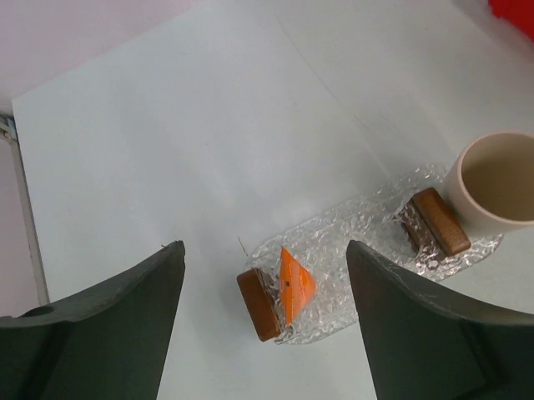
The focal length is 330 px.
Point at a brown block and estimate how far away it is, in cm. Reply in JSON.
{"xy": [259, 302], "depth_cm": 27.3}
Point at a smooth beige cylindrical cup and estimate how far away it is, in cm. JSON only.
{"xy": [488, 187], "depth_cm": 31.4}
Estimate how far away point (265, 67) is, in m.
0.448
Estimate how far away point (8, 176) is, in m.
0.485
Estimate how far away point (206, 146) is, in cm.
42.4
